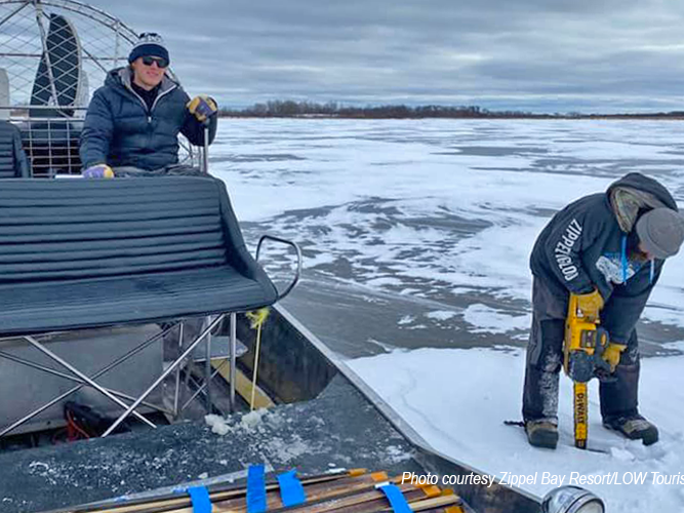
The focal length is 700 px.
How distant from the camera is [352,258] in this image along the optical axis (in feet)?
21.7

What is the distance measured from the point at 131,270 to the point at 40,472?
830 mm

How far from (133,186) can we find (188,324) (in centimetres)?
122

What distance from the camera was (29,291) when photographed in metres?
2.31

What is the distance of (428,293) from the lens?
5.43 meters

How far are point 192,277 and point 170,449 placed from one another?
68cm

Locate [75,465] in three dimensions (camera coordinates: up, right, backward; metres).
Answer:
(-0.58, -0.74, -1.95)

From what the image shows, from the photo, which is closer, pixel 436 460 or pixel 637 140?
pixel 436 460

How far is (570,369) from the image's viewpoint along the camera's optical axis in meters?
2.94

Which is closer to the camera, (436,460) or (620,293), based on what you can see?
(436,460)

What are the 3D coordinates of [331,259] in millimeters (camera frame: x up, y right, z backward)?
(-24, -96, -6570)

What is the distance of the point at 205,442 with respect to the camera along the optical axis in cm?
209

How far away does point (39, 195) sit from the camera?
2528 millimetres

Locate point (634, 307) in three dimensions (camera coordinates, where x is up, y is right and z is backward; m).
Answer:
(-0.22, 1.25, -3.00)

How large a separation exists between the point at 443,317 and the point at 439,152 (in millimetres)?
14839

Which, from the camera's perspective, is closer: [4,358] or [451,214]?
[4,358]

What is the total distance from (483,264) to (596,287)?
11.3ft

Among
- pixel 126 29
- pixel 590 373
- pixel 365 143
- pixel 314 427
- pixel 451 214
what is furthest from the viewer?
pixel 365 143

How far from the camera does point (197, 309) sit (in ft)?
7.06

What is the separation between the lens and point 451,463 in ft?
6.26

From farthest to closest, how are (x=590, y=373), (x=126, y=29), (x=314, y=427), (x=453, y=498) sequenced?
(x=126, y=29) → (x=590, y=373) → (x=314, y=427) → (x=453, y=498)

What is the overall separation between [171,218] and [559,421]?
6.72 ft

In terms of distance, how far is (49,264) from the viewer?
245 cm
